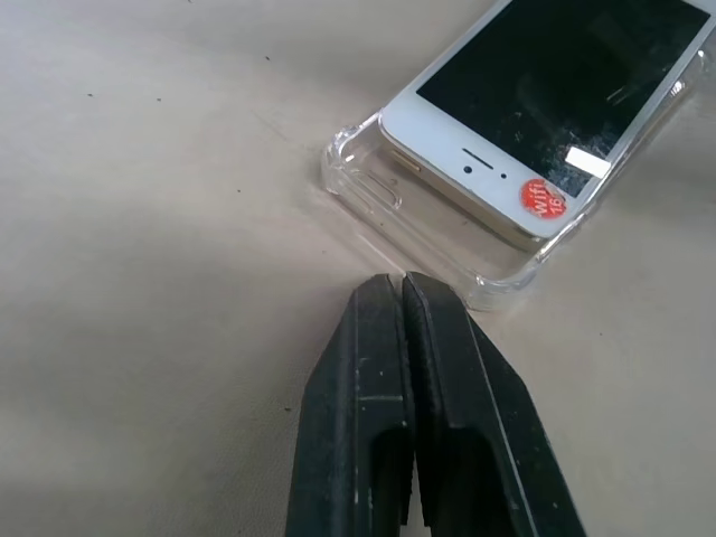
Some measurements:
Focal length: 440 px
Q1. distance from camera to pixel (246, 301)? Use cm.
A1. About 10.0 centimeters.

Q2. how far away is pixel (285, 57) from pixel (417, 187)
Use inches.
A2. 2.3 inches or so.

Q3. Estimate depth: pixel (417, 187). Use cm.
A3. It's roughly 11.5 centimeters from the lens.

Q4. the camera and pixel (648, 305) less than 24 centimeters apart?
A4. yes

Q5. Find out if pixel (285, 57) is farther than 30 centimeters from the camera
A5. no

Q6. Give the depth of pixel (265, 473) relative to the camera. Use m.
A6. Its depth is about 0.084 meters.

